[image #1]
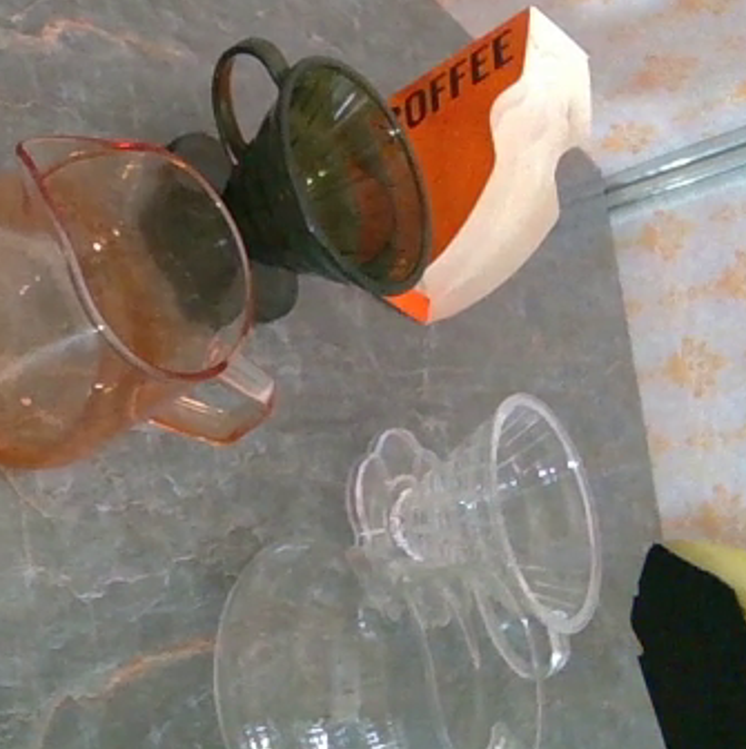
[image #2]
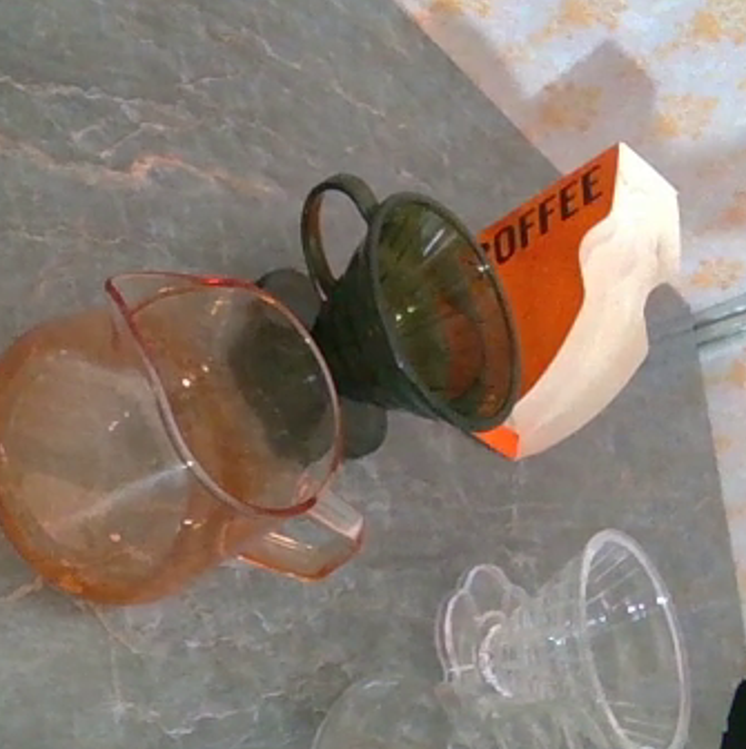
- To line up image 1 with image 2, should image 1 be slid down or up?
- Down
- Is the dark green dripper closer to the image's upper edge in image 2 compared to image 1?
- No
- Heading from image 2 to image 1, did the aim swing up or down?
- Down
